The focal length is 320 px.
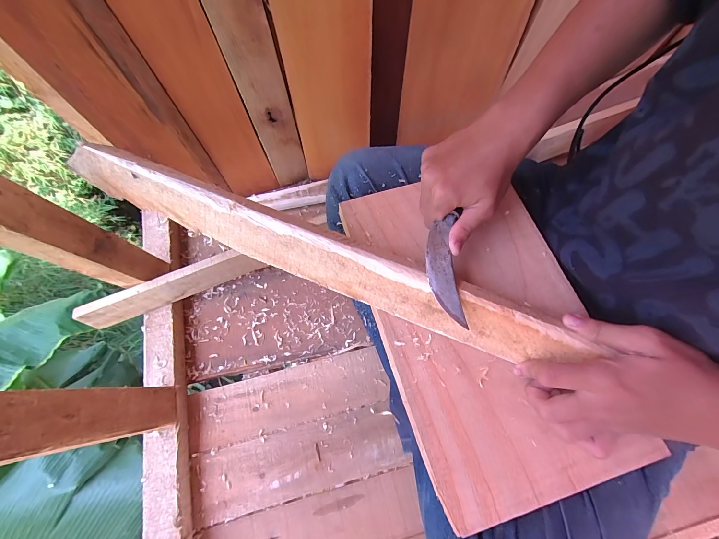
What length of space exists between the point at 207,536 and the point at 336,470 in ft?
0.632

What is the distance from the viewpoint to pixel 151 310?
508 millimetres

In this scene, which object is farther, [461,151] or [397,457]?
[397,457]

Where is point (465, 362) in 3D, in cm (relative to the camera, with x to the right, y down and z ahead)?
(9.9, 8.7, 29.5)

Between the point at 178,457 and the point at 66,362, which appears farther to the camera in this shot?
the point at 66,362

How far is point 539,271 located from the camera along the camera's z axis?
0.334 m

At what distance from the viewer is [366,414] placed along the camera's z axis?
0.491 meters

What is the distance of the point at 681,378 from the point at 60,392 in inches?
20.37

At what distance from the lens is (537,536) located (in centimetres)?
25.7

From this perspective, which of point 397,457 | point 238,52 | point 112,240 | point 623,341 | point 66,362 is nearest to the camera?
point 623,341

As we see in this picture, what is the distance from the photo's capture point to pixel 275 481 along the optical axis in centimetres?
45.9

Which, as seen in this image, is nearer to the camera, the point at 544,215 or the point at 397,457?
the point at 544,215

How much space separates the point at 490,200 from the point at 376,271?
0.123 metres

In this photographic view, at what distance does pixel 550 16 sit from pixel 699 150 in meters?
0.374

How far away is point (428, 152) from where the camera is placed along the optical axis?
0.319 metres

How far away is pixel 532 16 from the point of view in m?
0.435

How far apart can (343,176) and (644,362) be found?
335 millimetres

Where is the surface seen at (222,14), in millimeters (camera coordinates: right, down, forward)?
(-145, -269, 335)

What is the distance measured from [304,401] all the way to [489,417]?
307 millimetres

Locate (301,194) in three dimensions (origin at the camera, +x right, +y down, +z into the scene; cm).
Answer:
(-10.7, -13.8, 58.3)

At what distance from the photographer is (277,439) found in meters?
0.479

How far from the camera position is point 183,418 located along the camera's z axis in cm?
46.3

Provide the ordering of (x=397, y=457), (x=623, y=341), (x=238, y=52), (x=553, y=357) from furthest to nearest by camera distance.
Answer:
(x=397, y=457), (x=238, y=52), (x=553, y=357), (x=623, y=341)
